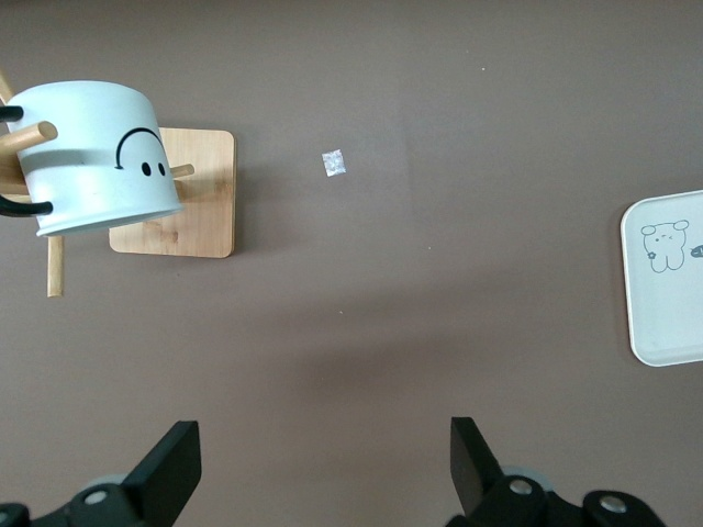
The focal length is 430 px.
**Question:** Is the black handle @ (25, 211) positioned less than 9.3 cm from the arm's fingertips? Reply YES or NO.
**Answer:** NO

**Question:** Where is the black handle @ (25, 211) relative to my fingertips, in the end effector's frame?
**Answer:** left by 18.7 cm / up by 8.8 cm / forward by 9.6 cm

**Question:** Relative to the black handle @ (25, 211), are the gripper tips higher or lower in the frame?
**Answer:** lower

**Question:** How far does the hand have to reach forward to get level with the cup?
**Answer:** 11.2 cm

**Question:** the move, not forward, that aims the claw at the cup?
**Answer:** left by 15.0 cm / up by 11.1 cm

